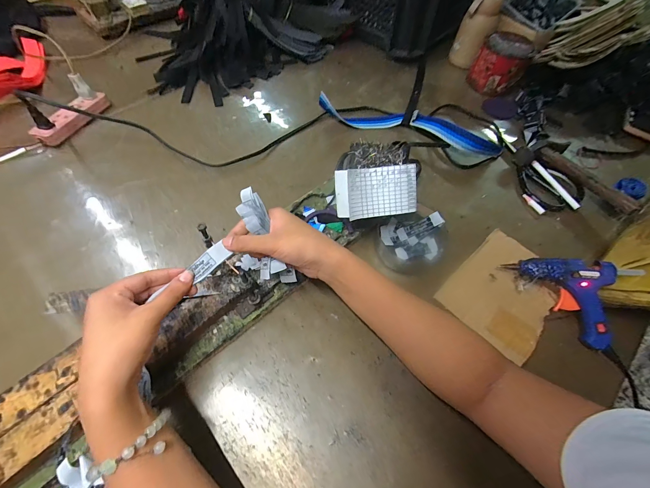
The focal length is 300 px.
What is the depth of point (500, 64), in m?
0.599
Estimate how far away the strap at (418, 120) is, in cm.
56.4
